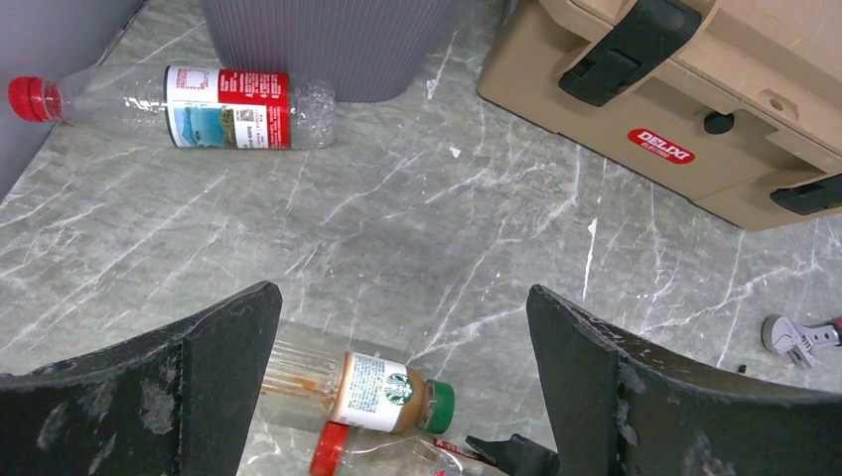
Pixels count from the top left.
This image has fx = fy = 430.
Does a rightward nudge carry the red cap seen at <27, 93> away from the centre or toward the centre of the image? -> toward the centre
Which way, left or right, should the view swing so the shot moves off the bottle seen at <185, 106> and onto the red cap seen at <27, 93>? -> left
